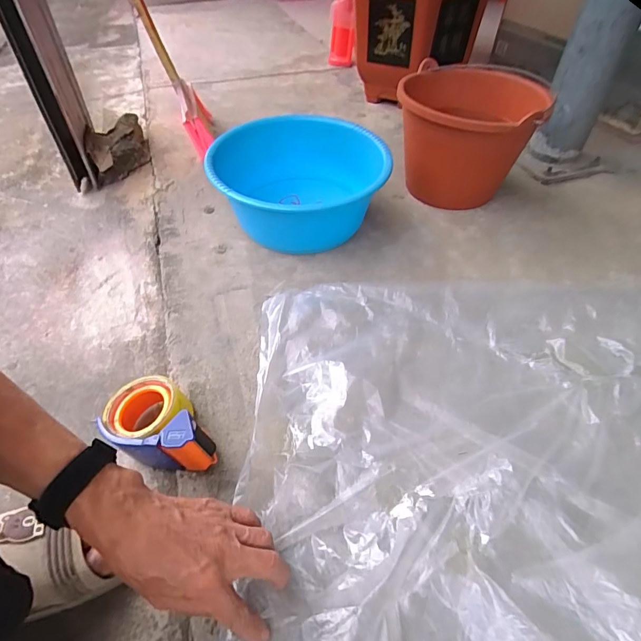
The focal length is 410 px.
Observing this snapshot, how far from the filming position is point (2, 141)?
3.619 ft

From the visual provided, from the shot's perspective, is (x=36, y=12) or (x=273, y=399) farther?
(x=36, y=12)

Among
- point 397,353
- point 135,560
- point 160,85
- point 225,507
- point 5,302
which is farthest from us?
point 160,85

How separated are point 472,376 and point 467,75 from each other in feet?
2.073

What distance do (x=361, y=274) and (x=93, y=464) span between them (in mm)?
490

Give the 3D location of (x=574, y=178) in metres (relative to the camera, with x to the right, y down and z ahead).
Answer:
(0.558, -0.312, 0.894)

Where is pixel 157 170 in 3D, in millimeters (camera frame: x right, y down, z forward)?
(-369, -339, 921)

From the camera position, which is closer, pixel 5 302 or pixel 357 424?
pixel 357 424

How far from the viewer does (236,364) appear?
1.873 feet

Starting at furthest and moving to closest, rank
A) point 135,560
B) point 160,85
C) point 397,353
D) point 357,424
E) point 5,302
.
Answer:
point 160,85, point 5,302, point 397,353, point 357,424, point 135,560

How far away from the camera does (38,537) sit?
0.387 metres

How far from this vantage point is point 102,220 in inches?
32.74

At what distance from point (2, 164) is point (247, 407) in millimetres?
985

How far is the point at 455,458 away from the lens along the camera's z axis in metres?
0.464

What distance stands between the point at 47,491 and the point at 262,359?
280 mm

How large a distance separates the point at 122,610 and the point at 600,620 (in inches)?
17.12

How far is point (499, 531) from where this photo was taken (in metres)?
0.416

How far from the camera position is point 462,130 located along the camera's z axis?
687 mm

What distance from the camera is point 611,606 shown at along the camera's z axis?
0.353 meters

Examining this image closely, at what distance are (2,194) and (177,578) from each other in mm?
991

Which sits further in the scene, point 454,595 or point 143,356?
point 143,356

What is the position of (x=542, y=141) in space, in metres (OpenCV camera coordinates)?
(0.491, -0.395, 0.898)

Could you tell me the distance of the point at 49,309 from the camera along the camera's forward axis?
0.663 metres
